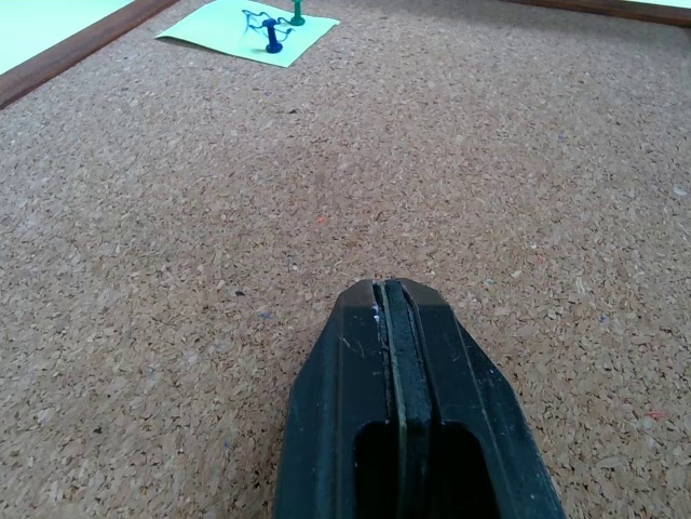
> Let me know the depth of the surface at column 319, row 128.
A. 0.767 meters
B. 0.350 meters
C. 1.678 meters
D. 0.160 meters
D.
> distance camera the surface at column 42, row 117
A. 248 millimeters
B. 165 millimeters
B.
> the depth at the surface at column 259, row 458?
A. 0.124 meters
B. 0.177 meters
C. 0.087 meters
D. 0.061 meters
C.
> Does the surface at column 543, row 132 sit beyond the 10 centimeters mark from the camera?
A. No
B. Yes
B.
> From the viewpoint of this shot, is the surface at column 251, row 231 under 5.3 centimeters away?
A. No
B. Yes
A.
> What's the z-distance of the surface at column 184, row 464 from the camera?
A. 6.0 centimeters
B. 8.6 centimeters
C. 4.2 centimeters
B.
